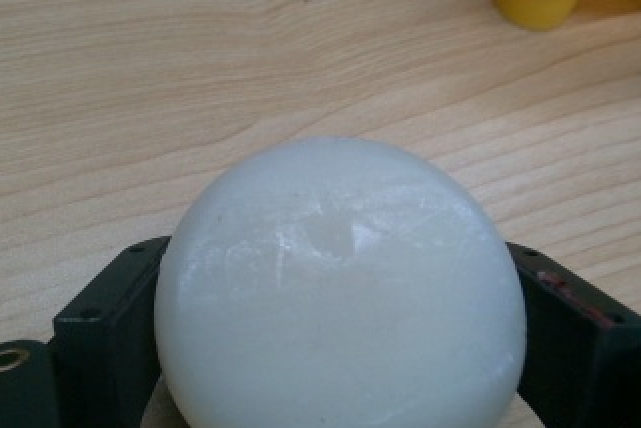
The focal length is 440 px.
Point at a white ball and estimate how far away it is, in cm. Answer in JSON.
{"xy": [340, 305], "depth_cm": 6.5}
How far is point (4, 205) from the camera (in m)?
0.12
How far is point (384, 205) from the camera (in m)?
0.07
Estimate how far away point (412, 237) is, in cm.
6.8
